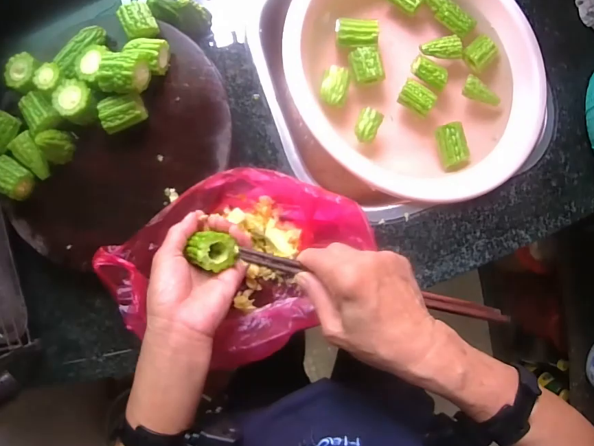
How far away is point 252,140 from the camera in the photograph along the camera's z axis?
1.594 feet

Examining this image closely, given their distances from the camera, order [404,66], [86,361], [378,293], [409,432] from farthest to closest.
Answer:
[404,66] > [86,361] > [409,432] > [378,293]

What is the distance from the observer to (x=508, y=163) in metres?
0.505

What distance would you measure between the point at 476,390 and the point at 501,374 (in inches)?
1.19

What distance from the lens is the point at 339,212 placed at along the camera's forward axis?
17.32 inches

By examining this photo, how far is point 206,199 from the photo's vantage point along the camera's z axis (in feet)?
1.470

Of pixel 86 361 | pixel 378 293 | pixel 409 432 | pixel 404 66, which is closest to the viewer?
pixel 378 293

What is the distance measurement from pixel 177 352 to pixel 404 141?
0.429m

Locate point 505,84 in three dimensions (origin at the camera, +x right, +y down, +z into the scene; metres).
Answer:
(0.315, -0.195, 0.548)

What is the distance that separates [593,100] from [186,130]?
53.0cm

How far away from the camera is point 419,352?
0.289 meters

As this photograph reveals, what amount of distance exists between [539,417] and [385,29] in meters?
0.536

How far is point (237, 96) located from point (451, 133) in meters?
0.287

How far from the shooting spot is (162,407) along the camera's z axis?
11.92 inches

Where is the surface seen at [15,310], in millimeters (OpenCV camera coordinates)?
(-350, 117, 440)

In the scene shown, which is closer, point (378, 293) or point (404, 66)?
point (378, 293)

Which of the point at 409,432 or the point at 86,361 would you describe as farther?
the point at 86,361

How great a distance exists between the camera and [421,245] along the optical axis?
1.637 ft

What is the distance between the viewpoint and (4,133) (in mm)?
403

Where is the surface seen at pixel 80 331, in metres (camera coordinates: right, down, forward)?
(-0.273, 0.145, 0.482)

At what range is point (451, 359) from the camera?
286mm

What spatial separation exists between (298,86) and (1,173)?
1.205 ft
